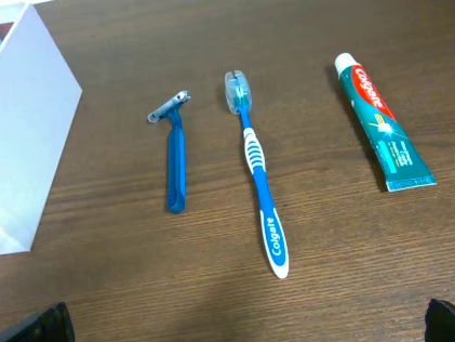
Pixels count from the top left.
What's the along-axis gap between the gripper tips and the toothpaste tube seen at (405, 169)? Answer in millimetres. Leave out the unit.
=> 158
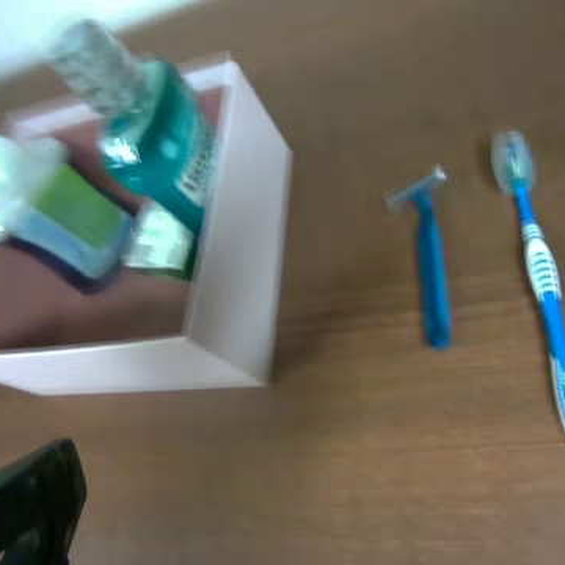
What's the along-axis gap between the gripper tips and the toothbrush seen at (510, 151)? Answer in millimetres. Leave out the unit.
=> 248
